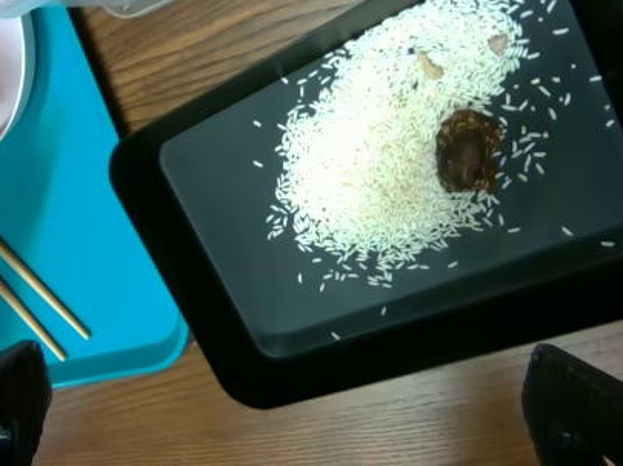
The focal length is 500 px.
**Depth to the black tray @ (539, 283), please.
a. 1.128 meters
b. 0.557 meters
c. 0.276 meters
d. 2.281 meters**
c. 0.276 meters

**Relative to where the hand is now, is the brown scrap @ (469, 133) left or right?
a. left
b. right**
b. right

**tcp to the brown scrap @ (469, 133) along the approach axis, how far
a. 0.048 meters
b. 0.179 meters
c. 0.347 meters
d. 0.092 meters**
b. 0.179 meters

**Give the horizontal offset in the image from the fingertips to the black tray @ (539, 283).
a. 0.141 meters left
b. 0.141 meters right**
b. 0.141 meters right

